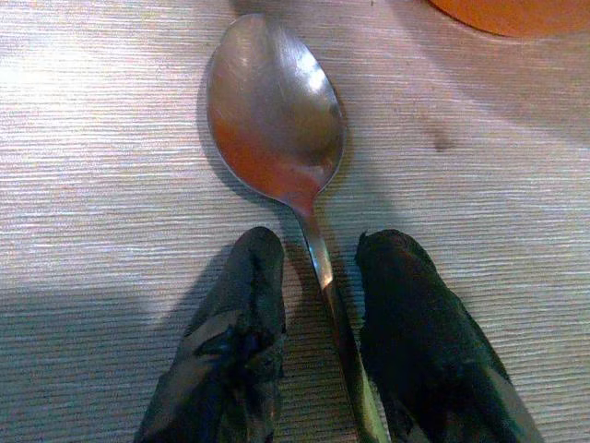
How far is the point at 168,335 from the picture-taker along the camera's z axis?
0.095m

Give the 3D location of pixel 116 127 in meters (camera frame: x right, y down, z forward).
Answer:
(-0.052, -0.026, 0.110)

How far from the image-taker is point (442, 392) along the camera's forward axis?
2.30 inches

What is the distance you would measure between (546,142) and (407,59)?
5.6cm

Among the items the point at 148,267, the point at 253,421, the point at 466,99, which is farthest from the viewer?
the point at 466,99

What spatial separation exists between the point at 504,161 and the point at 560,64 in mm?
50

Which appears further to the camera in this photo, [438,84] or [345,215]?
[438,84]

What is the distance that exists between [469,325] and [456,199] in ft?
0.203

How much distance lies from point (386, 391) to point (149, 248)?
0.225 feet

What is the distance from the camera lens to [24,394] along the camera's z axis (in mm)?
86

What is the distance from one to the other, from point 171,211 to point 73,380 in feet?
0.153

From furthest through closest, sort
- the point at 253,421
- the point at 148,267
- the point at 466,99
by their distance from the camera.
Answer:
the point at 466,99 > the point at 148,267 > the point at 253,421

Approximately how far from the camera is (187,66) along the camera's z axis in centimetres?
11.7

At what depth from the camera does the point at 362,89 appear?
124 millimetres

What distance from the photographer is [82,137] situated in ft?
0.355

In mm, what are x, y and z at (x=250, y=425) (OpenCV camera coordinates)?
(-7, 35, 63)

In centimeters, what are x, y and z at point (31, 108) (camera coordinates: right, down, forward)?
(-7.5, -3.1, 10.8)

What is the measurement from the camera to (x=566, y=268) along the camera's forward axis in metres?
0.114

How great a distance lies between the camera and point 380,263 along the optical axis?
0.275 ft

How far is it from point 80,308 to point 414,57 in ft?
0.429

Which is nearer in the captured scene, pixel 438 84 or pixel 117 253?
pixel 117 253

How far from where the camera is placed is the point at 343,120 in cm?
11.8

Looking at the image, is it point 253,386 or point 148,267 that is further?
point 148,267
